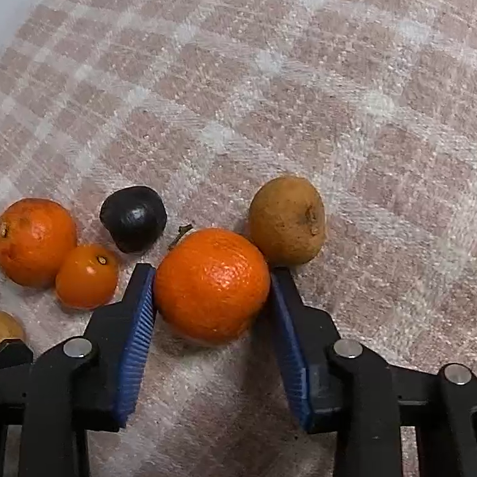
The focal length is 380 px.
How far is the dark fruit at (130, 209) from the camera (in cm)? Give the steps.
True size ~ 2.4 cm
Edges: (118, 190), (152, 244)
Size in pixels = sqrt((152 - 118)**2 + (244 - 190)**2) = 64 px
Distance = focal length * true size / size in pixels = 380 * 2.4 / 64 = 14.2 cm
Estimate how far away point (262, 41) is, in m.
0.155
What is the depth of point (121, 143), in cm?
16.7
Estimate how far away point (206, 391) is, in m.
0.118
